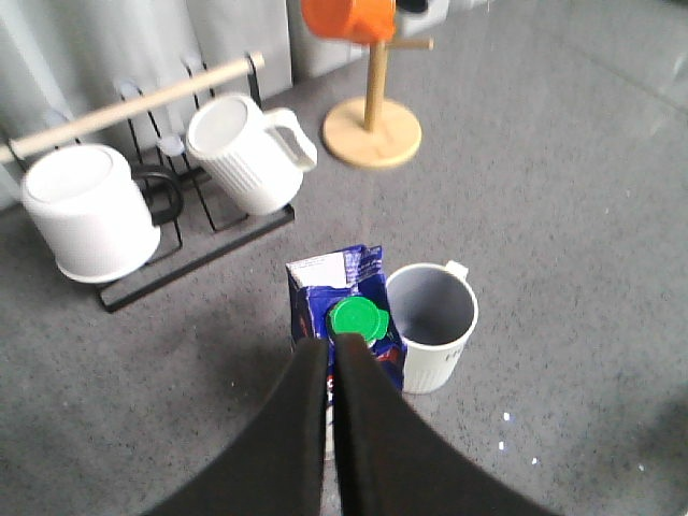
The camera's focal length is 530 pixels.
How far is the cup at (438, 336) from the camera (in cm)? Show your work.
Actual size ≈ 10.9 cm
Edges: (426, 264), (446, 380)
Apparent size = √((446 − 426)² + (380 − 264)²) = 118 px
Depth = focal length × actual size ÷ apparent size = 530 × 10.9 ÷ 118 = 49.0 cm
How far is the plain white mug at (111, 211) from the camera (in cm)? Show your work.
Actual size ≈ 11.6 cm
Edges: (74, 145), (140, 264)
Apparent size = √((140 − 74)² + (264 − 145)²) = 136 px
Depth = focal length × actual size ÷ apparent size = 530 × 11.6 ÷ 136 = 45.2 cm
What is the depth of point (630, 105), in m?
0.746
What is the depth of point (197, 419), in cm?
47.6
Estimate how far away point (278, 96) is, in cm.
77.5
